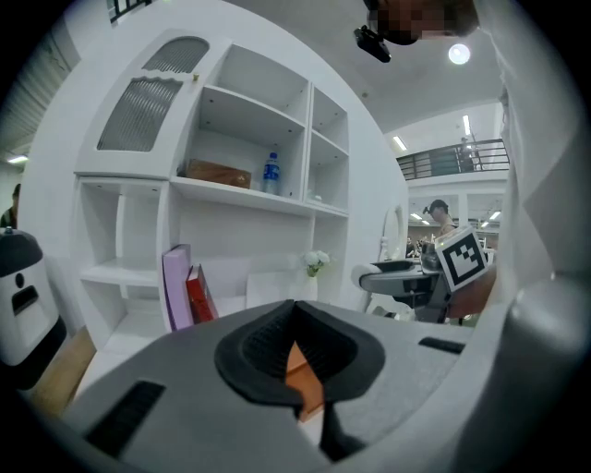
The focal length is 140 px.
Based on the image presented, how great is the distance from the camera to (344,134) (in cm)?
66.2

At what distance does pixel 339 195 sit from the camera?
69.3 centimetres

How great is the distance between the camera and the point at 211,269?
0.570 metres

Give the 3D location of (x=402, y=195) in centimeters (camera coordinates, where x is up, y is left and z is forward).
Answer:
(59.2, -163.9, 178.9)

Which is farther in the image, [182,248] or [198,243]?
[198,243]

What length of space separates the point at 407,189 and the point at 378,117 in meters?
3.320

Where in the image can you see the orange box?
(302, 372)

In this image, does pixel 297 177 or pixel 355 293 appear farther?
pixel 355 293

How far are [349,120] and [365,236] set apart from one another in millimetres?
895

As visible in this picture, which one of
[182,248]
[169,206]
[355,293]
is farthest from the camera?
[355,293]

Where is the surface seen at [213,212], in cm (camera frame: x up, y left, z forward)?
(9.2, 35.9, 55.8)

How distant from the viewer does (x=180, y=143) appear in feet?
0.875

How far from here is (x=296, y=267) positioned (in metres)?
0.824

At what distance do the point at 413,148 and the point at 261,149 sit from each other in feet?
17.956

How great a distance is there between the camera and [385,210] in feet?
4.540

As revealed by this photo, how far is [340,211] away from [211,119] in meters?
0.676

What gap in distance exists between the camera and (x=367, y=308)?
1.219 metres

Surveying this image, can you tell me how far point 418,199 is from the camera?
3422 millimetres
